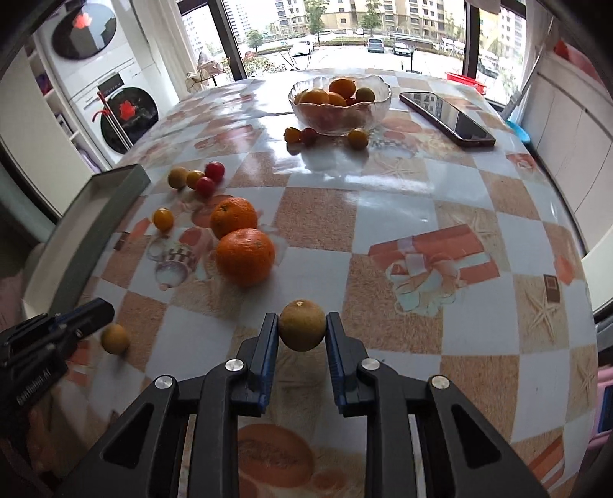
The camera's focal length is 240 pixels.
For grasp planning purposes, which is wider in reality, the orange near (245,253) or the yellow fruit near (301,318)?
the orange

In terms of the image's left and right, which way does the phone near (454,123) go to reach the yellow fruit near (301,318)?
left

To get to the orange near (245,253), must the phone move right or left in the picture?
left

Depth check: is the yellow fruit near (301,318) closer to or farther from the camera than the phone is? Answer closer or farther.
closer

Against the phone, is the orange near (245,253) farther from or nearer to the camera? Reply farther or closer.
closer

